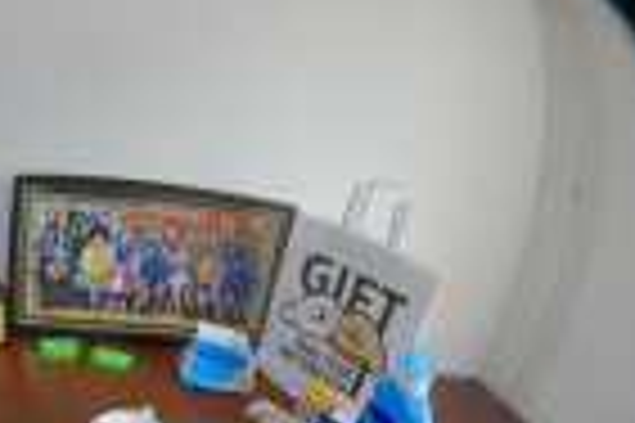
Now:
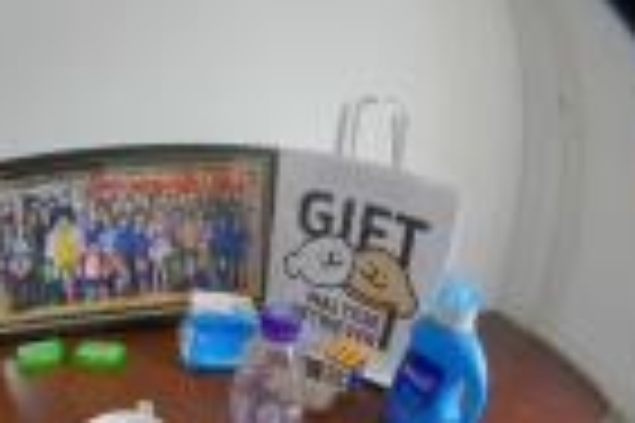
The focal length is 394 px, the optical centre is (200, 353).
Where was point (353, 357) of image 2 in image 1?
[325, 400]
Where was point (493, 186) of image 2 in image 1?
[493, 263]
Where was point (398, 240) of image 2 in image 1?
[380, 309]
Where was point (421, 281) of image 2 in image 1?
[392, 346]
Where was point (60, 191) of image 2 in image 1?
[102, 211]
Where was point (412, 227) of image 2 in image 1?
[393, 300]
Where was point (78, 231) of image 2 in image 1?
[111, 250]
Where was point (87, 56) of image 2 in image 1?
[146, 92]
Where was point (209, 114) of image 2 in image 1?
[242, 166]
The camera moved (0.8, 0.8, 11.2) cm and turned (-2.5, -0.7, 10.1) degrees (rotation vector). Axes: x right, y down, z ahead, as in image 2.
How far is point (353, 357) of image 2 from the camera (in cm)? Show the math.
In image 1: (325, 400)
Lens distortion: too large to triangulate
Depth by eye ≈ 58.3 cm
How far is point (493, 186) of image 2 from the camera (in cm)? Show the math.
In image 1: (493, 263)
Lens distortion: too large to triangulate
Depth by eye ≈ 89.7 cm
